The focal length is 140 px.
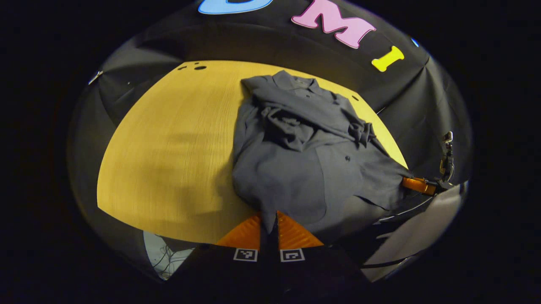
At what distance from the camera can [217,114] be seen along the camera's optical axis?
0.918 ft

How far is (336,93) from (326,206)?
0.639m

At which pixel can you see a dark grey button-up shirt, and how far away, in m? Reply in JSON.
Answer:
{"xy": [304, 156], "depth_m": 0.232}

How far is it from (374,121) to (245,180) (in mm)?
698

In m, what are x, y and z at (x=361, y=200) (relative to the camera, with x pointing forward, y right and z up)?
(0.206, 0.178, -0.100)

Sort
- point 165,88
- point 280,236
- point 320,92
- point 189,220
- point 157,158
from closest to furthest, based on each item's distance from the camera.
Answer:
point 280,236 < point 189,220 < point 157,158 < point 165,88 < point 320,92

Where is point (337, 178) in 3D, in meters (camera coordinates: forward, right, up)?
(0.223, 0.122, -0.049)

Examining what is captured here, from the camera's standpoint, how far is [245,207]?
17.7 centimetres

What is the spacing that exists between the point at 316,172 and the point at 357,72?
790 mm

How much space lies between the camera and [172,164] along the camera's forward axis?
0.605 ft

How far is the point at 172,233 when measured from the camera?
124 millimetres

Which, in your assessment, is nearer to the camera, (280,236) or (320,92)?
(280,236)

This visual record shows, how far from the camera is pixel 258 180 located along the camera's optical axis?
0.593 ft

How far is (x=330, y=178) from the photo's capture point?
21.8cm

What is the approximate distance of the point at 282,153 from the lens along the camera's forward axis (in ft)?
0.723

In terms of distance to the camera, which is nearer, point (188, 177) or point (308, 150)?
point (188, 177)

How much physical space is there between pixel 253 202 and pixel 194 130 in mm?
200

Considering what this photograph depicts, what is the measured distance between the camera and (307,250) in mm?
63
